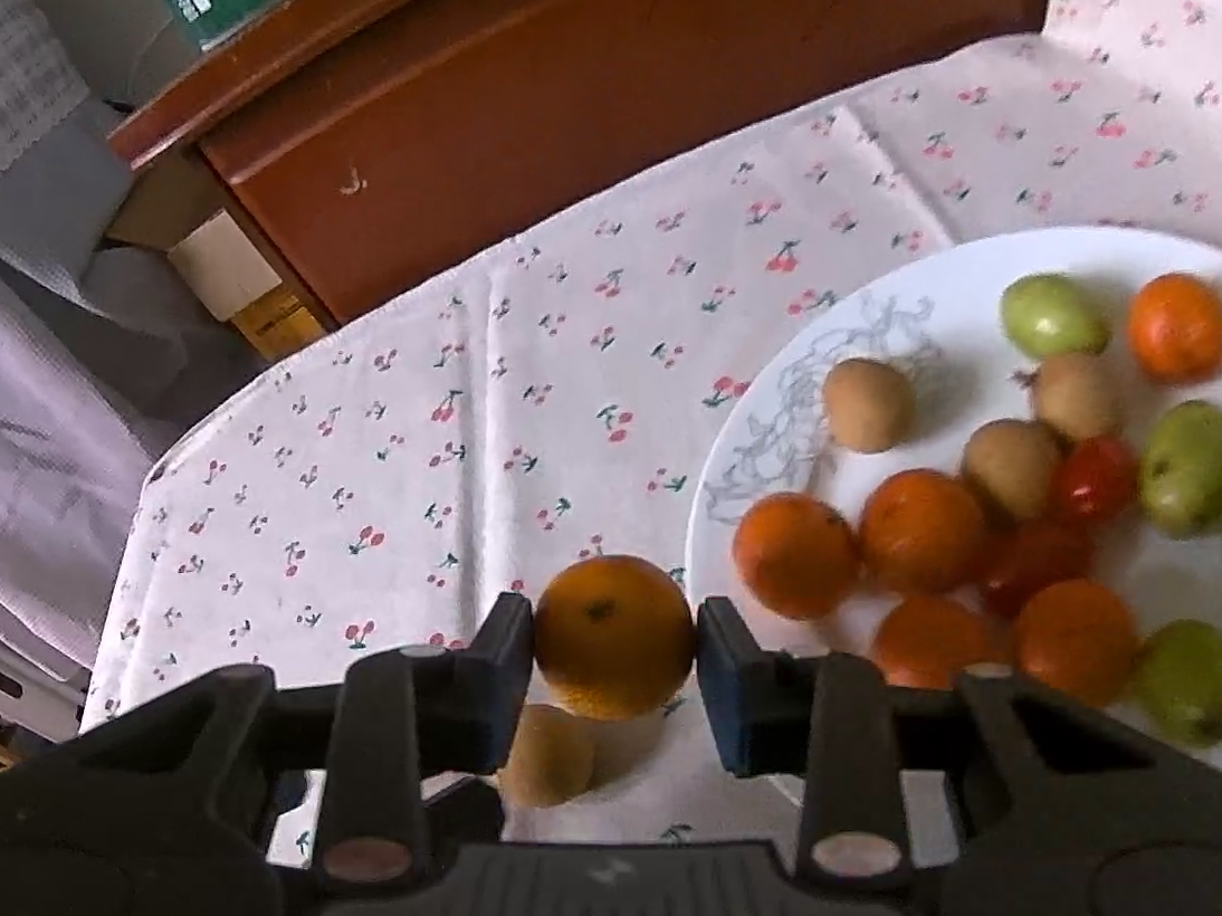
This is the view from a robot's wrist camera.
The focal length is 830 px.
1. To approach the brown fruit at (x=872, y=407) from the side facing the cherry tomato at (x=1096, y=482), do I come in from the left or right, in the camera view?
right
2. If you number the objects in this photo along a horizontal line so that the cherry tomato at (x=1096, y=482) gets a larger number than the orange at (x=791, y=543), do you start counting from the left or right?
left
